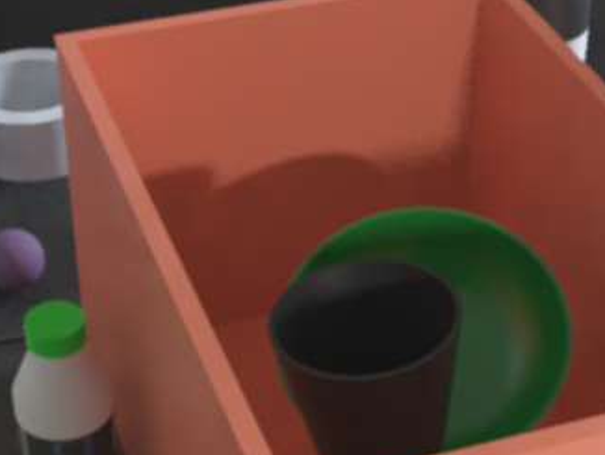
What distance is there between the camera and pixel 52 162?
1.154 meters

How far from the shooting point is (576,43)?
1.096 m

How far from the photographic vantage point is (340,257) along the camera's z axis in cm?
86.4

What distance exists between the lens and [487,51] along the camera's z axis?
95.4 cm

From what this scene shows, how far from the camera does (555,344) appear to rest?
0.828 meters

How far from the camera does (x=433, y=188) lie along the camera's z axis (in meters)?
1.016

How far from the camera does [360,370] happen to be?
80.4 cm

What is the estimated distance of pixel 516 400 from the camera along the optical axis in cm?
83.0

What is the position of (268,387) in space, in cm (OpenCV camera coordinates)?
(-2.1, 9.6, 97.3)

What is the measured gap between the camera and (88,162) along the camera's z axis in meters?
0.851
